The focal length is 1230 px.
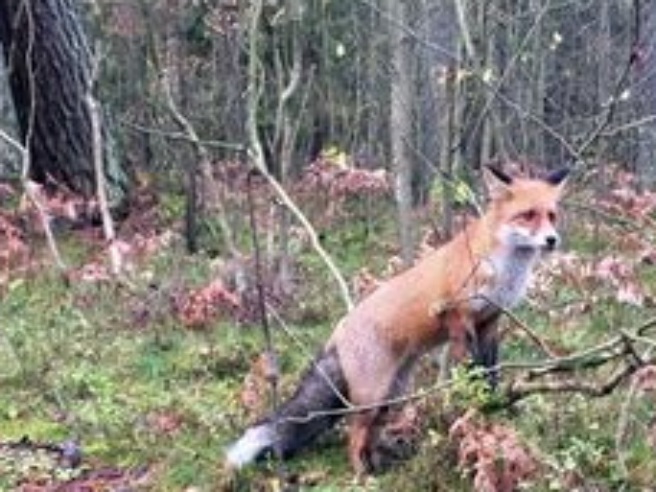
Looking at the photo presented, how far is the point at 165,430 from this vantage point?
6.91 m

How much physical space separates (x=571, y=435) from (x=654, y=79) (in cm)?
1118

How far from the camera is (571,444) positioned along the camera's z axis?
5311mm

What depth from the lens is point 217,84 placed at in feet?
37.3

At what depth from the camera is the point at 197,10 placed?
482 inches

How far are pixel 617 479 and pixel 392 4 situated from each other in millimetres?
4183

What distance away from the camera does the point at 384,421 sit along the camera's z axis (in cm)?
633

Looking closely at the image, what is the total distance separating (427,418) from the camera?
5.98 m

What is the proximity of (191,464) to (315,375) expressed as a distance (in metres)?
0.80

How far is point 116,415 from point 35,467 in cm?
85

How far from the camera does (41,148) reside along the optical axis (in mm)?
14466

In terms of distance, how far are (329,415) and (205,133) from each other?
6.56m

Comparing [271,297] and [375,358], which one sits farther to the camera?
[271,297]

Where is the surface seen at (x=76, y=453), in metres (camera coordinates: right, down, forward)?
(-1.37, 1.13, 6.75)

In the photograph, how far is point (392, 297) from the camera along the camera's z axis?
6591mm

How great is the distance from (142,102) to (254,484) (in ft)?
24.9

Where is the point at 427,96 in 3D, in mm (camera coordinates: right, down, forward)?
(901, -1347, 11116)

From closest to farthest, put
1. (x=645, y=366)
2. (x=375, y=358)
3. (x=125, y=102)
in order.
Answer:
(x=645, y=366) → (x=375, y=358) → (x=125, y=102)

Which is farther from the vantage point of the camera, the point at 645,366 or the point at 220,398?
the point at 220,398

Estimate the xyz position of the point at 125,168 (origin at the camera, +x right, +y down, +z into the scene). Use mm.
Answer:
(-2442, -933, 15073)

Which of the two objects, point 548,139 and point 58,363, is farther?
point 548,139

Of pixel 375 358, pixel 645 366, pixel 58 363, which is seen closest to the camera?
pixel 645 366

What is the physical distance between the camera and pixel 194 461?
651 cm
